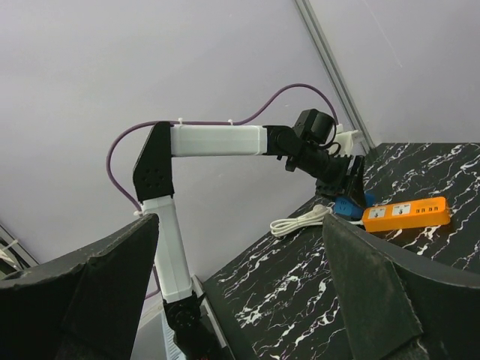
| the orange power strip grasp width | 5.1 centimetres |
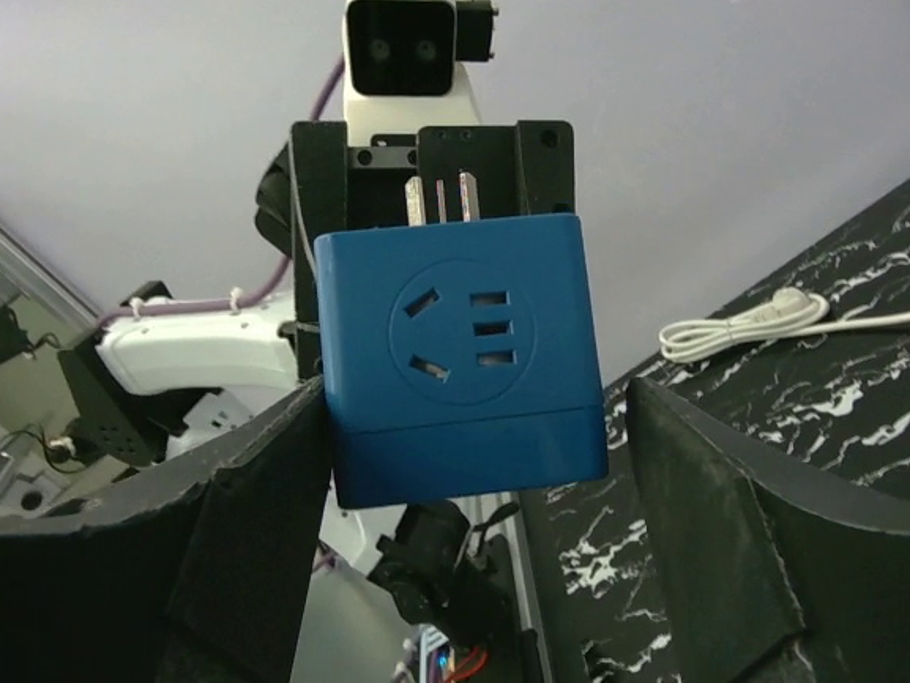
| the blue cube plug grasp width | 5.7 centimetres |
